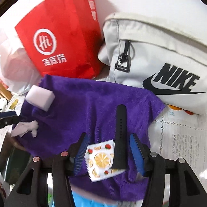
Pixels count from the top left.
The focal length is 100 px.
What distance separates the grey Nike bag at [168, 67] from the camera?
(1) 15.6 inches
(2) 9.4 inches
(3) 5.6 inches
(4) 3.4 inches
3
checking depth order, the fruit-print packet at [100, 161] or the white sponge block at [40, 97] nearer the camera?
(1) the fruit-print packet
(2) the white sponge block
1
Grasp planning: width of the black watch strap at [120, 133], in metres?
0.023 metres
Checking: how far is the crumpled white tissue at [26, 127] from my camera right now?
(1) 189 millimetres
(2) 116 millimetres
1
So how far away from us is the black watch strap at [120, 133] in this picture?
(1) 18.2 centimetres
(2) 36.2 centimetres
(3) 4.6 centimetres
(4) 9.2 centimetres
1
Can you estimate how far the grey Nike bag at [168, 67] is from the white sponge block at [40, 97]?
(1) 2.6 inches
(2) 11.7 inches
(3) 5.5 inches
2
